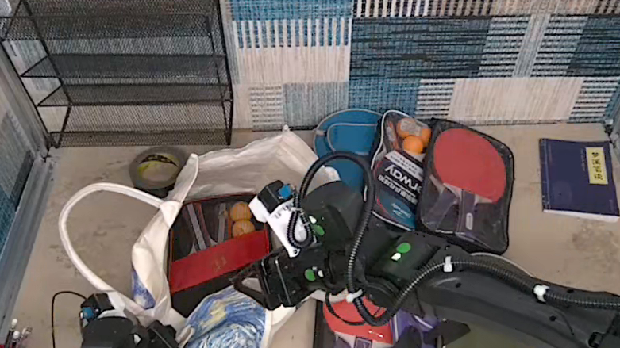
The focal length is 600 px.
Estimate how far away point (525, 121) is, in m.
1.274
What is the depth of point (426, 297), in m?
0.595
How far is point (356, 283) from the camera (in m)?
0.639
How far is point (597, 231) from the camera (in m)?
1.072
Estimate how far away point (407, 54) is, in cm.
113.3
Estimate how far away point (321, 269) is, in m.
0.709
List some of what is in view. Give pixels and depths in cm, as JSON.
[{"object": "red paddle mesh case", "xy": [467, 189], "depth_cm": 107.1}, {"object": "blue ping pong paddle case", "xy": [348, 139], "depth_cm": 115.1}, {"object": "clear ping pong set case", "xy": [405, 151], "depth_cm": 112.3}, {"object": "black red paddle case", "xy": [212, 239], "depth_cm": 102.9}, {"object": "canvas tote bag starry print", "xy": [234, 337], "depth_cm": 84.4}, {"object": "dark blue notebook", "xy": [579, 177], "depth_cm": 113.8}]
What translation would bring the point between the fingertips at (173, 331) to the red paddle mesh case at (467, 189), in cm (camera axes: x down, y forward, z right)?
-21.5, 16.7, 48.5
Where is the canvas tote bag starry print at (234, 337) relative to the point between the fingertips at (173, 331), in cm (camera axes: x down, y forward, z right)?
-0.6, -5.9, 9.9
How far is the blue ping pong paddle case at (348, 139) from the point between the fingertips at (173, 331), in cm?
48.5
